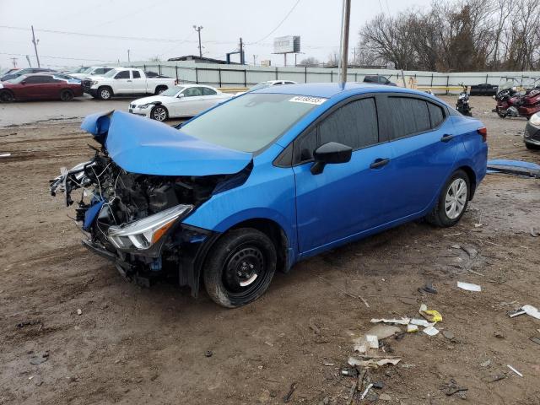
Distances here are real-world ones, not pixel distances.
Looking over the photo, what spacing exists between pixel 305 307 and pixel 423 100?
2.73 meters

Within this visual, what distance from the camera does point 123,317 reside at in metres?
3.31

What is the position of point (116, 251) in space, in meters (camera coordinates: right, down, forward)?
(-1.17, 0.37, 3.21)

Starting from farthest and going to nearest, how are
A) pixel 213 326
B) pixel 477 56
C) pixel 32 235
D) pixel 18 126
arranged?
pixel 477 56
pixel 18 126
pixel 32 235
pixel 213 326

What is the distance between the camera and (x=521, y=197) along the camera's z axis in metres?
6.66

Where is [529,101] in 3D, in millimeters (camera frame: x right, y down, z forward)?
(9782, -3801, 15891)

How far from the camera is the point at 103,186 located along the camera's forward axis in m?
3.63

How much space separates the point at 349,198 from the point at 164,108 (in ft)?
46.1

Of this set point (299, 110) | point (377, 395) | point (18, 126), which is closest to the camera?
point (377, 395)

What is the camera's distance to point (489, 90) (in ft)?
132

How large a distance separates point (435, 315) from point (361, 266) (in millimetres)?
986

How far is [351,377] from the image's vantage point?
2662 millimetres

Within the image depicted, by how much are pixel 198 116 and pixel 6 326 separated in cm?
269

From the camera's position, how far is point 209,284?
126 inches

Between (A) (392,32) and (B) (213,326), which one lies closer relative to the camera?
(B) (213,326)

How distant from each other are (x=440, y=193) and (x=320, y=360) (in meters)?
2.85

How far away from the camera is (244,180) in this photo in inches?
126

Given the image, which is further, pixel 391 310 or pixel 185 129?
pixel 185 129

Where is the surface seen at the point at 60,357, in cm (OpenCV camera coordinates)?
(-143, 106, 288)

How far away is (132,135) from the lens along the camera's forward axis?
3330mm

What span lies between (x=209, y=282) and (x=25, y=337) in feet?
4.53

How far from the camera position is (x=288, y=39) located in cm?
6694
